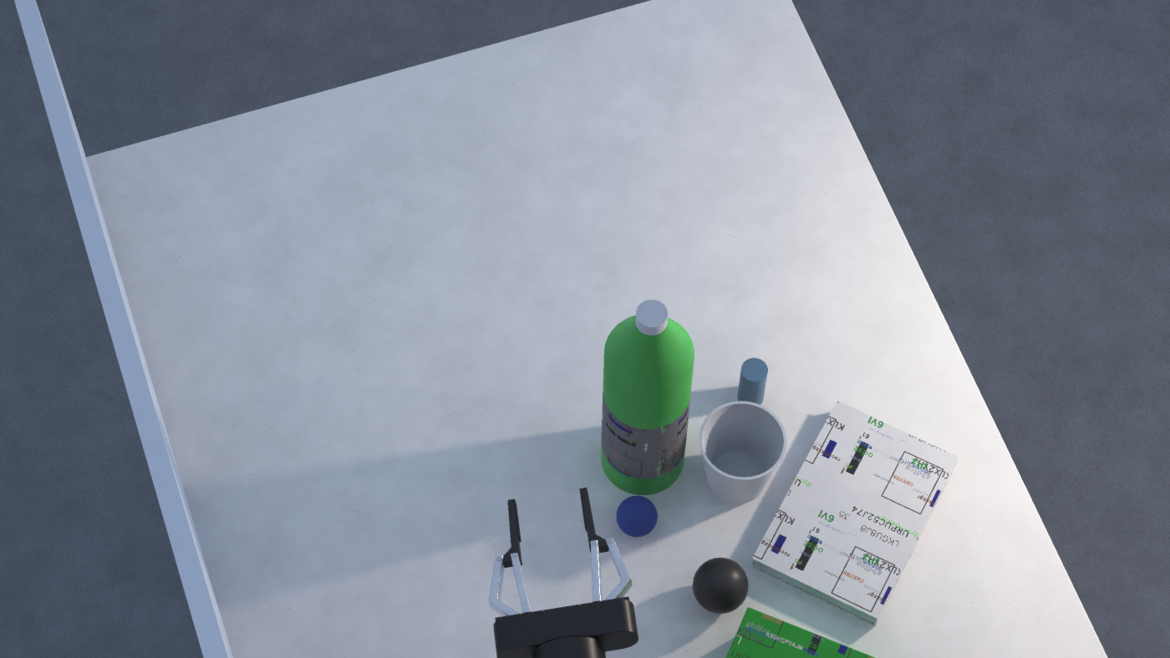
the book seen at (855, 513) depth from viewpoint: 8.1 feet
the ball seen at (720, 585) depth value: 7.9 feet
measured distance the cylinder seen at (752, 381) to the ball seen at (720, 585): 0.8 feet
the surface at (663, 235) / the book seen at (855, 513) distance: 1.3 feet
camera-to-cylinder seen at (752, 381) distance: 8.2 feet
camera depth of the surface at (678, 63): 9.1 feet
the surface at (1080, 420) camera depth: 11.4 feet
estimated depth of the surface at (445, 78): 9.1 feet
